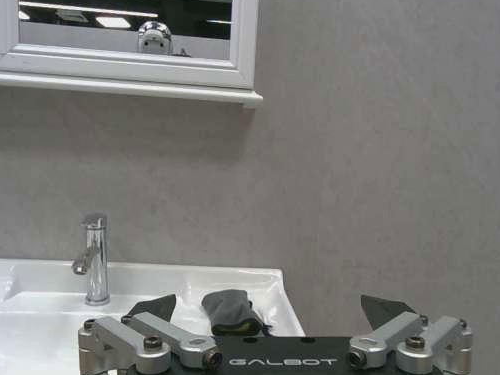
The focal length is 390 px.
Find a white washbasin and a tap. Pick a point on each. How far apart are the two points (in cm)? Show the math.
White washbasin: at (9, 315), depth ≈ 74.7 cm
Tap: at (96, 230), depth ≈ 76.2 cm
Gap in the image plane ≈ 23.3 cm
Depth gap = 76.2 - 74.7 = 1.5 cm
Distance = √(gap in the image plane² + depth gap²) = √(23.3² + 1.5²) = 23.3 cm
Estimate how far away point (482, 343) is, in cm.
98.4
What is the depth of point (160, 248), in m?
0.873
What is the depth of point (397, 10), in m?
0.831
